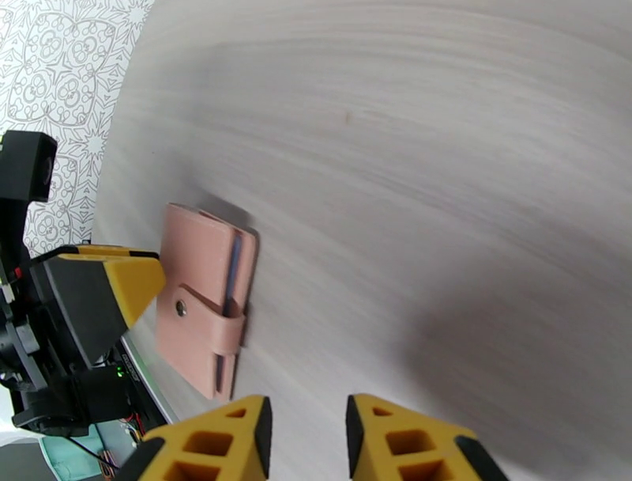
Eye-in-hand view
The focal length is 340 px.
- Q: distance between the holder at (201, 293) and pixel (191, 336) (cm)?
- 2.8 centimeters
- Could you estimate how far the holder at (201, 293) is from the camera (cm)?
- 16.8 centimeters
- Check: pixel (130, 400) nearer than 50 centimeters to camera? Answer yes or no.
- yes
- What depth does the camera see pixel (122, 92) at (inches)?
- 13.8 inches
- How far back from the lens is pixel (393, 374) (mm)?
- 114 millimeters
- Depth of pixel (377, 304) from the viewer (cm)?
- 11.9 centimeters
